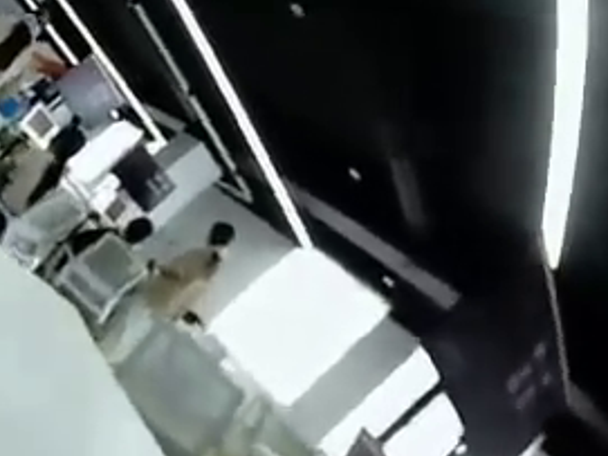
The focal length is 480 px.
Range to the spot at pixel (501, 1)?
6 feet or so.
Between the spot at pixel (223, 14) and the spot at pixel (550, 362), what's closest to the camera?
The nearer one is the spot at pixel (550, 362).
Could you figure out which of the spot at pixel (407, 286) and the spot at pixel (593, 286) is farther away?
The spot at pixel (407, 286).
Is the spot at pixel (418, 205) or the spot at pixel (93, 176) the nearer one?
The nearer one is the spot at pixel (418, 205).
Roughly how far is the spot at pixel (593, 286) from the spot at pixel (93, 176) in the actual scene?
Close to 21 feet.
Work out how far the spot at pixel (418, 205) is from the spot at pixel (550, 362).
Close to 9 feet.
Find the distance between the spot at pixel (223, 14) and the spot at pixel (501, 1).
About 8 feet.
